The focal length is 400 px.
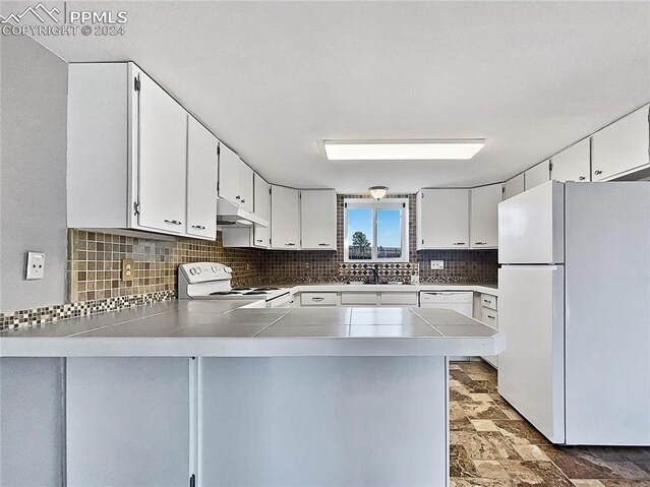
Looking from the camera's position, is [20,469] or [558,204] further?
[558,204]

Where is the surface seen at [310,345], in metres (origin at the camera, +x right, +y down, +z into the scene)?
(-0.05, 0.32, 1.26)

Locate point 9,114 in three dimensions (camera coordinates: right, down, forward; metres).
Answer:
(-1.20, -0.49, 1.52)

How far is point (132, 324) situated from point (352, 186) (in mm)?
3496

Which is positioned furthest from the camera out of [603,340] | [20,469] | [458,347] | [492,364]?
[492,364]

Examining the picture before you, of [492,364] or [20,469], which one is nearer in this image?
[20,469]

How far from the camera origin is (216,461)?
1.51 m

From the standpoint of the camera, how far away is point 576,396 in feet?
7.93

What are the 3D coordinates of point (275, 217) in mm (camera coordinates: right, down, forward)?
(-588, -311, 4700)

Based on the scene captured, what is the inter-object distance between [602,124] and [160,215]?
2.80 m

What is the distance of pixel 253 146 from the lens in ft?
10.3

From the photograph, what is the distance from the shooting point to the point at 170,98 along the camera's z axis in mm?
2128

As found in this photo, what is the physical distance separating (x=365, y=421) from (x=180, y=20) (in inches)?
66.0

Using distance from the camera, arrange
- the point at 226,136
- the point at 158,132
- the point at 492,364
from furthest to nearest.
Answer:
the point at 492,364 > the point at 226,136 > the point at 158,132

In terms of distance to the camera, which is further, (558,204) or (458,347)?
(558,204)

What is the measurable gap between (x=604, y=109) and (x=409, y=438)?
7.28ft

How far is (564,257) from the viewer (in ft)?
8.01

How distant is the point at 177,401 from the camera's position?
4.81 feet

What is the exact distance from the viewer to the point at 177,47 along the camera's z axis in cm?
169

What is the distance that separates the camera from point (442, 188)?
4.90m

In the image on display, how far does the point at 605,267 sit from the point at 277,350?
2204 millimetres

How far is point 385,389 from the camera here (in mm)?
1523

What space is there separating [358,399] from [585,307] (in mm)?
1722
